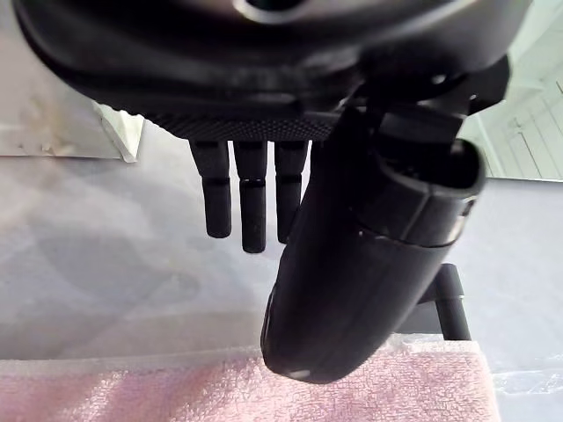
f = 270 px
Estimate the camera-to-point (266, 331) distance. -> 8.7 cm
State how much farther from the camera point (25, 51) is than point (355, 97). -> 8.1 cm
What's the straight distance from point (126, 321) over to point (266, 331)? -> 13.1 cm
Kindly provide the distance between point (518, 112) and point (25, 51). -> 36.3 cm
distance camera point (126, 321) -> 16.9 cm
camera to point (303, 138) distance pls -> 7.4 cm
